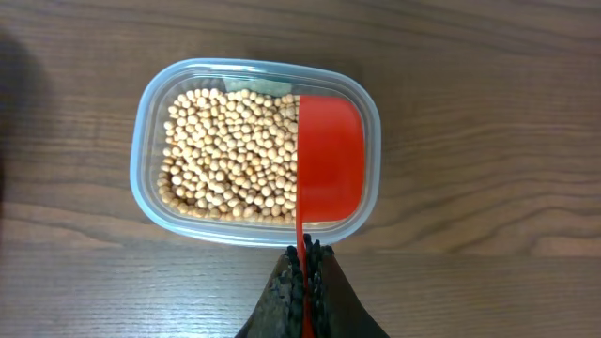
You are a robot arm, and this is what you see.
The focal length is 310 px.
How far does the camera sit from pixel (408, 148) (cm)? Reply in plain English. Pixel (408, 148) is at a depth of 27.8 centimetres.
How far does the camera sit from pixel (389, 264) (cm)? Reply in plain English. Pixel (389, 264) is at a depth of 26.7 centimetres.
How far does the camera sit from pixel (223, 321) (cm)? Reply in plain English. Pixel (223, 321) is at a depth of 25.3 centimetres.
